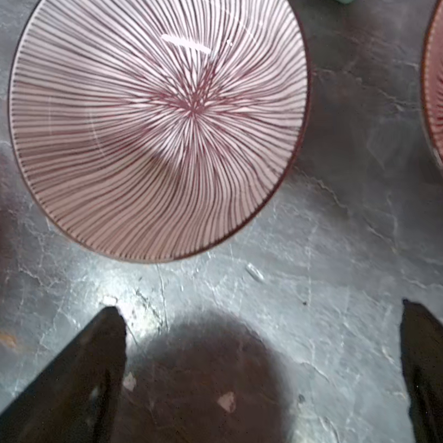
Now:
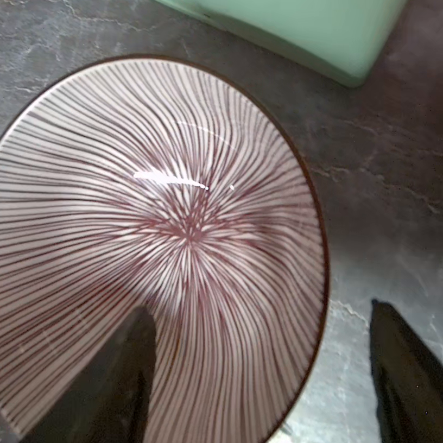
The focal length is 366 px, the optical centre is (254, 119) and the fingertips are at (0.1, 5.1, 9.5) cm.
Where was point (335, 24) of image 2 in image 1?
out of view
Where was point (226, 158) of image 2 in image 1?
[232, 39]
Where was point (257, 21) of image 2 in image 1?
out of view
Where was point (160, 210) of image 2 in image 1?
[170, 86]
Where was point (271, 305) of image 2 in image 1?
[259, 158]
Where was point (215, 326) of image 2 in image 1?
[209, 177]
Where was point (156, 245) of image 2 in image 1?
[164, 115]
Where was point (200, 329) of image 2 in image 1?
[196, 179]
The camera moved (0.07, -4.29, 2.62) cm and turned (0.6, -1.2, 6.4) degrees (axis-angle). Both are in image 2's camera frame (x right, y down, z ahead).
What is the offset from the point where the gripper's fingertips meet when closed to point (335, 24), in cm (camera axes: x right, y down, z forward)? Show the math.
Match in image 1: out of view, so can't triangulate
Depth by eye ≈ 9.3 cm
Right of the camera = (x − centre x) × depth ÷ focal length = (335 − 254) × 9.3 ÷ 366 = 2.1 cm
Down from the camera = (y − centre y) × depth ÷ focal length = (24 − 119) × 9.3 ÷ 366 = -2.4 cm
From the fingertips = (right, down, depth) − fingertips = (2.1, -2.4, 9.3) − (0.1, 5.1, 9.5) = (2.0, -7.5, -0.2) cm
Would closing now pinch that exact spot? no
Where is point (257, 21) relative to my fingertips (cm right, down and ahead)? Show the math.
Match in image 1: out of view, so can't triangulate
Depth by eye ≈ 12.8 cm
Right of the camera ≈ 0.1 cm
Down from the camera ≈ -3.2 cm
From the fingertips = (right, down, depth) − fingertips = (0.1, -3.2, 12.8) − (0.1, 5.1, 9.5) = (0.0, -8.3, 3.3) cm
Would closing now pinch that exact spot? no
